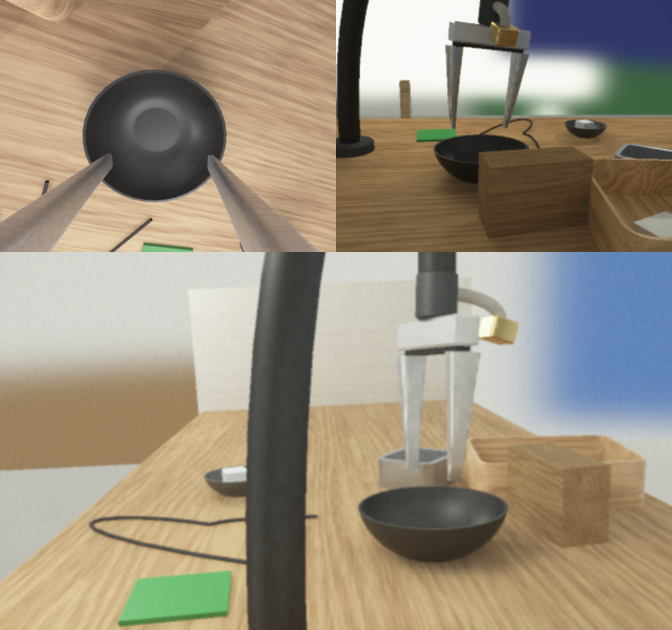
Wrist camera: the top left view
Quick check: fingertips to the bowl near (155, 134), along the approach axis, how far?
7.9 cm
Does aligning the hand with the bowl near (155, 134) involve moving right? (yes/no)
no
